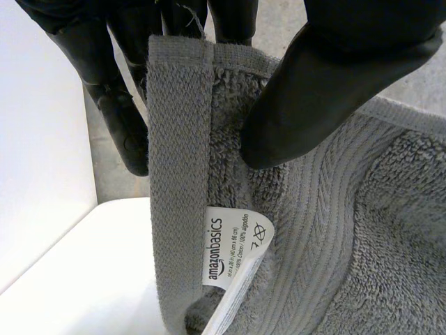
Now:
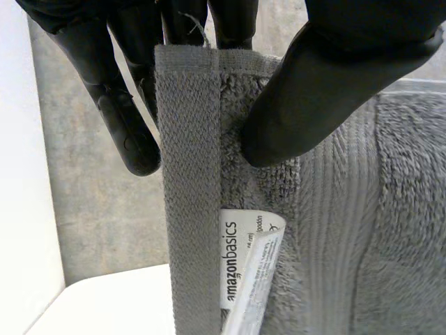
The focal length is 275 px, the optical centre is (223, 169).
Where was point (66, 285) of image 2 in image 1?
[98, 202]
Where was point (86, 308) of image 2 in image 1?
[119, 225]
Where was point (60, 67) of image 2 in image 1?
out of view
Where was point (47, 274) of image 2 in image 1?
[79, 186]
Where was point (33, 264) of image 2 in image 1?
[66, 171]
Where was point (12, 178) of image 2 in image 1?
[43, 69]
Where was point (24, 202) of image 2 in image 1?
[55, 102]
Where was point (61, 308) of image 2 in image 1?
[94, 222]
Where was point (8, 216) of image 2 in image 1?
[39, 111]
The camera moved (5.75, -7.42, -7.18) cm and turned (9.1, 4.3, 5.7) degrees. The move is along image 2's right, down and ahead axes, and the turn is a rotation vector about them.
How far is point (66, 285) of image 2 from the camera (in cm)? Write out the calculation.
Same point in image 1: (98, 202)
Lens distortion: small
With the camera's turn undone = (98, 202) rotated by (-9.1, -4.3, -5.7) degrees = (73, 264)
Shift in y = 264 − 285 = -21 px
Pixels from centre = 264 − 169 = 95 px
Depth = (focal length × move down − pixels from centre × move ahead) ÷ shift = (275 × (-7.42) − 95 × (-7.18)) ÷ (-21) = (-2040.5 − (-682.1)) ÷ (-21) = -1358.4 ÷ (-21) = 64.7 cm
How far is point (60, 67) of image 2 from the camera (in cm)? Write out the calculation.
Same point in image 1: out of view, so can't triangulate
Depth by eye ≈ 63.1 cm
